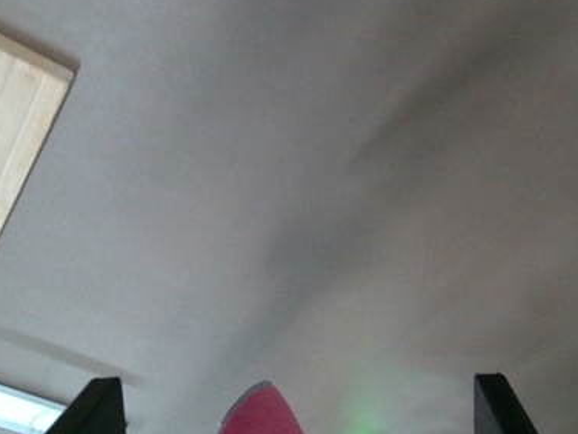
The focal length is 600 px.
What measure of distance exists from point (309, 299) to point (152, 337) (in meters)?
0.208

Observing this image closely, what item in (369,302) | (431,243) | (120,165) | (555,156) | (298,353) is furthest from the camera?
(298,353)

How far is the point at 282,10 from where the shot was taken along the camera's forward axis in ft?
1.355

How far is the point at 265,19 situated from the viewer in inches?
16.55

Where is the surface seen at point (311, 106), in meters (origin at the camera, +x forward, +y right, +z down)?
(0.472, 0.018, -0.088)

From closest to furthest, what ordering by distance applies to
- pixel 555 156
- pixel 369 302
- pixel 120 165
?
pixel 555 156 < pixel 120 165 < pixel 369 302

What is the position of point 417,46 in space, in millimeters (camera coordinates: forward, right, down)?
(422, 94, -125)

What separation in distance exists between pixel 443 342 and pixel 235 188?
32.7cm

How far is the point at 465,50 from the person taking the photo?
1.377ft

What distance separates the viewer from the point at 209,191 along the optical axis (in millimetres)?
550

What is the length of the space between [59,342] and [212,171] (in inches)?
14.42

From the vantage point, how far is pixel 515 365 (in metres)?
0.726

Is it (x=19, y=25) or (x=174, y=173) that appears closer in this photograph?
(x=19, y=25)

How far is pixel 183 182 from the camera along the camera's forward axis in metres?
0.545

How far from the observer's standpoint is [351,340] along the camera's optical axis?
711 millimetres

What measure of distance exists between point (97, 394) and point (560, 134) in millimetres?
430

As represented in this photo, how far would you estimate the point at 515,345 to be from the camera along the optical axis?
0.695 metres

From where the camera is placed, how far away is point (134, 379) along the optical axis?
32.07 inches

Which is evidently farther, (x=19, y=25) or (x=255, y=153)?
(x=255, y=153)

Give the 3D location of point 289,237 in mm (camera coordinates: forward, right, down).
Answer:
(587, 2, 19)

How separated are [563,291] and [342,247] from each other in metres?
0.243

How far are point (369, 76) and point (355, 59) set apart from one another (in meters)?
0.019

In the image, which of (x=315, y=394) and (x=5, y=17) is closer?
(x=5, y=17)
